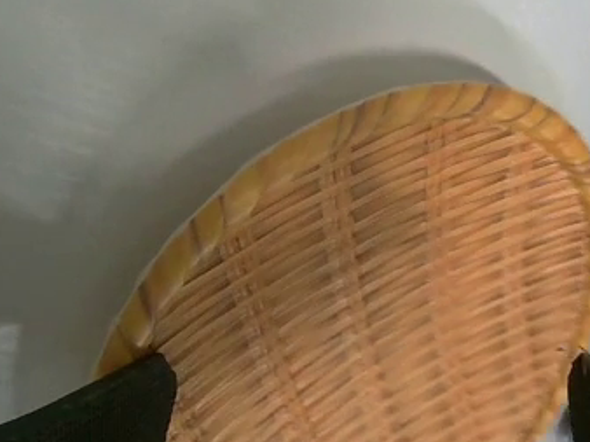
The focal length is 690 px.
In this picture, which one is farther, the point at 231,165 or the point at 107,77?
the point at 231,165

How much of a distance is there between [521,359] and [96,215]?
0.16m

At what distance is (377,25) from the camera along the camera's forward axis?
16.5 centimetres

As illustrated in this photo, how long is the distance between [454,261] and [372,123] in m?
0.06

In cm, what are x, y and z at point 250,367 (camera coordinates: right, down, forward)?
(-1.1, 3.7, 17.2)

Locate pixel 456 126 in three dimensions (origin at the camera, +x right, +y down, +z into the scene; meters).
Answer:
(0.040, -0.023, 0.169)

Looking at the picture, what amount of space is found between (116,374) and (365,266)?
2.82 inches

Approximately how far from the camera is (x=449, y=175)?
0.18 metres

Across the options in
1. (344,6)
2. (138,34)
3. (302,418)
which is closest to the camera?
(138,34)

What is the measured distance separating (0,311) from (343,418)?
10.0 cm

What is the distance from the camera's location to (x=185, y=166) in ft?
0.50

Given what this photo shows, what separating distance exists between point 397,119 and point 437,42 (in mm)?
35

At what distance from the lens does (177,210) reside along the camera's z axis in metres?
0.16

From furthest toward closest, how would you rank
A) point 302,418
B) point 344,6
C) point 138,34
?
point 302,418, point 344,6, point 138,34

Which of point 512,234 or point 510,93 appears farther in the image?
point 512,234

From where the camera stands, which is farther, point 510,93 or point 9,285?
point 510,93

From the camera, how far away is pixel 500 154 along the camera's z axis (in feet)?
0.59

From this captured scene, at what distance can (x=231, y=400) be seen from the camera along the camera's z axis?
17.2cm

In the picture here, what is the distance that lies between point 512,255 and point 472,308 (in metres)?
0.02

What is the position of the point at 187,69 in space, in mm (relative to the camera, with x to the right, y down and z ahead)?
(-21, -30, 144)

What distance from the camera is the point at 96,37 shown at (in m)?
0.13

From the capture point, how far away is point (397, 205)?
0.17 m

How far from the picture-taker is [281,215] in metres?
0.16
